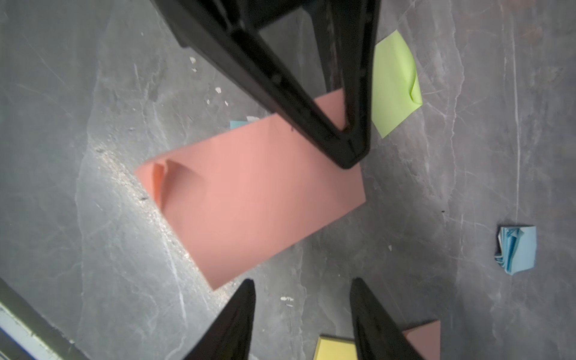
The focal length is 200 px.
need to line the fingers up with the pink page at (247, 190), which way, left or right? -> Left.
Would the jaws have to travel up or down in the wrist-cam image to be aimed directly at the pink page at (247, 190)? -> Go up.
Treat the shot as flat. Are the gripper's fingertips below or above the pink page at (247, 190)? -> The gripper's fingertips appear below the pink page at (247, 190) in the shot.
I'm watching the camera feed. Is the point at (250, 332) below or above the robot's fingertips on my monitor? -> In the picture, the point at (250, 332) is below the robot's fingertips.
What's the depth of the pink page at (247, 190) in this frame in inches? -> Roughly 2.9 inches.
